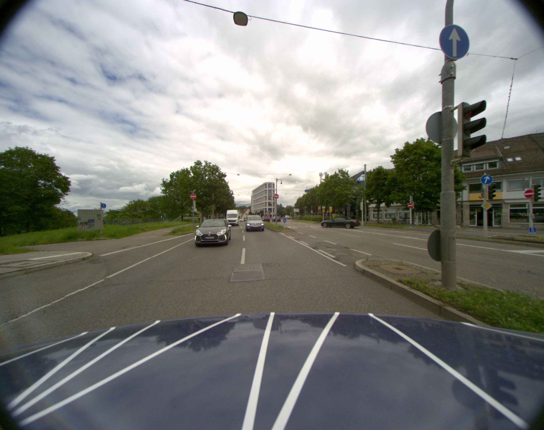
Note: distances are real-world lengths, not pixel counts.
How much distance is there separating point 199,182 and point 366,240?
20082 mm

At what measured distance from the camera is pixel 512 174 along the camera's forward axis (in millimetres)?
23071

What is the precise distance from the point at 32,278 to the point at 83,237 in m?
12.1

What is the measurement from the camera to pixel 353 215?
58.7 metres

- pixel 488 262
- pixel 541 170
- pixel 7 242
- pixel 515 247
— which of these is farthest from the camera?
pixel 541 170

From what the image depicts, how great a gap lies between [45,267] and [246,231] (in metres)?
14.3

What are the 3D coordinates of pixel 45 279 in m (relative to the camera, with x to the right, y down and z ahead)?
(-6.39, 1.75, 5.37)

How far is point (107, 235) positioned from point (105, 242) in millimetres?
2173

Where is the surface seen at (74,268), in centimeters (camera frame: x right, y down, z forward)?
(-673, 174, 646)

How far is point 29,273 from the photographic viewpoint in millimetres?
5437

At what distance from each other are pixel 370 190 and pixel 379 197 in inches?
98.8

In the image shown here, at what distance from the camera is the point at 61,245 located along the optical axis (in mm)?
12303

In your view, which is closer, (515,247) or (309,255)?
(309,255)

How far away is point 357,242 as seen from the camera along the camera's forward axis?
40.3 feet

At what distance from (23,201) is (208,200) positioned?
27.8 metres

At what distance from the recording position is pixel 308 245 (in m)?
11.2

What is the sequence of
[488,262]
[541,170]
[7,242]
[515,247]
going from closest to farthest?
[488,262] → [515,247] → [7,242] → [541,170]

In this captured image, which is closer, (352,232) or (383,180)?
(352,232)

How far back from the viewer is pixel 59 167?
3105 cm

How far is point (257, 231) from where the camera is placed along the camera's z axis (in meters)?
20.5

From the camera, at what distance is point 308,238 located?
48.4 ft

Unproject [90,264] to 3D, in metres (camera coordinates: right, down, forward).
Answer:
(-6.75, 1.75, 7.05)

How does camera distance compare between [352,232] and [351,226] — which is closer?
[352,232]
